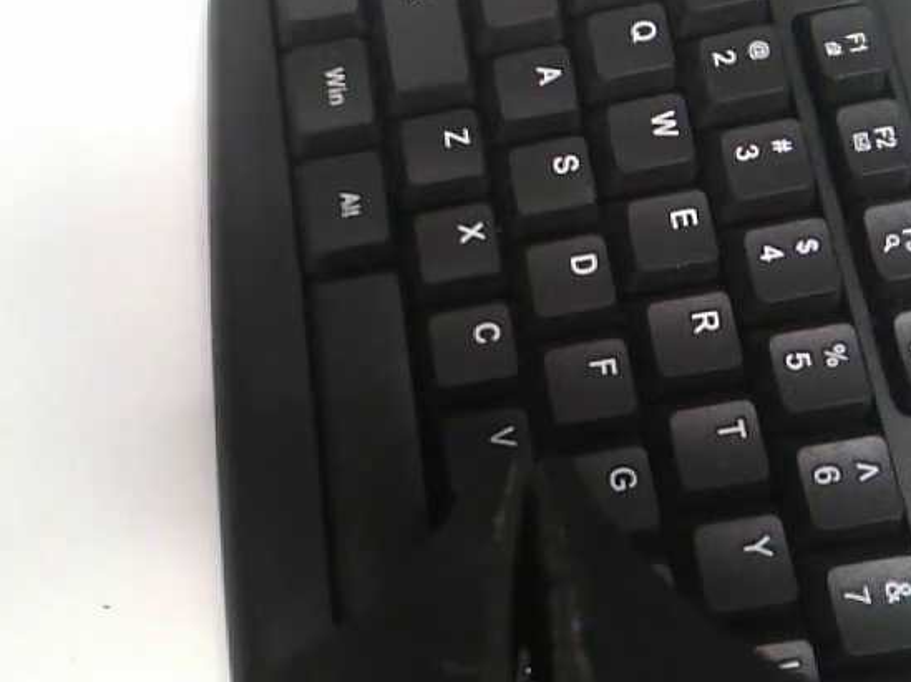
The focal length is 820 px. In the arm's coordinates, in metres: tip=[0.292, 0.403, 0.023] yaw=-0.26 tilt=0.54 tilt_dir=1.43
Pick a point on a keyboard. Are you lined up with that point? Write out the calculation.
Keyboard: pixel (647, 224)
Spot straight below the gripper: (530, 553)
Offset right in the picture ≈ 0.020 m
Offset up in the picture ≈ 0.057 m
Picture right, in the arm's axes = (cos(yaw), sin(yaw)) = (cos(-0.26), sin(-0.26)) = (0.966, -0.257)
Picture up, in the arm's axes = (-sin(yaw), cos(yaw)) = (0.257, 0.966)
Move = offset right · picture right + offset up · picture up = 0.020 · (0.966, -0.257) + 0.057 · (0.257, 0.966) = (0.034, 0.050) m
Goal = tip + move = (0.292, 0.403) + (0.034, 0.050) = (0.326, 0.453) m
Length of the move = √(0.034² + 0.050²) = 0.060 m
Lined up (within 0.02 m)? 0.060 ≥ 0.02, so no
